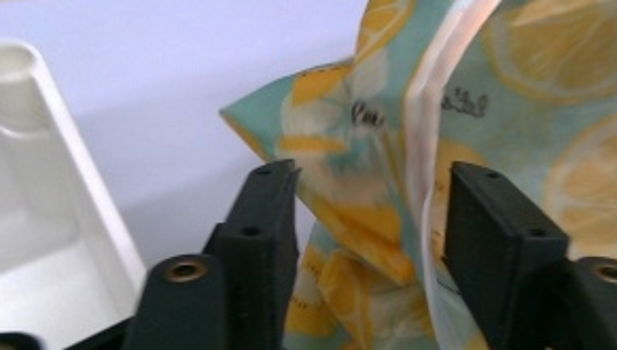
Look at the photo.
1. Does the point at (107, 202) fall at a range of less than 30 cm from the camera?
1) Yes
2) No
1
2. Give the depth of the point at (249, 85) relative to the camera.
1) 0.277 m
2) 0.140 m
1
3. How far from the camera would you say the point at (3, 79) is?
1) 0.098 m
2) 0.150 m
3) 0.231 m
2
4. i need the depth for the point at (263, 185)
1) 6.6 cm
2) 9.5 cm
2
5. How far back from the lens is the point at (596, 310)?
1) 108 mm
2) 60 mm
2
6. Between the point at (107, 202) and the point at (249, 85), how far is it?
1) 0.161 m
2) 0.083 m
1
